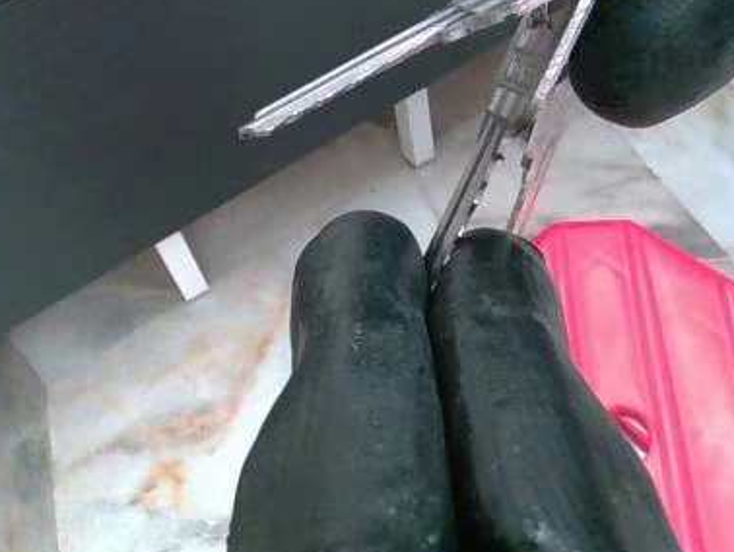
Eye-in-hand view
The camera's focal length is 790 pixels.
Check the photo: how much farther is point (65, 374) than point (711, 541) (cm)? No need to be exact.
68 centimeters.
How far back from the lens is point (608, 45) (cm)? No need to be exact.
9 centimeters.
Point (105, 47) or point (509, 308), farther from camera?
Point (105, 47).
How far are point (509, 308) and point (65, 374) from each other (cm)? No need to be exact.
109 centimeters.
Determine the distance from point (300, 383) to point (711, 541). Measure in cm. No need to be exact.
38 centimeters.
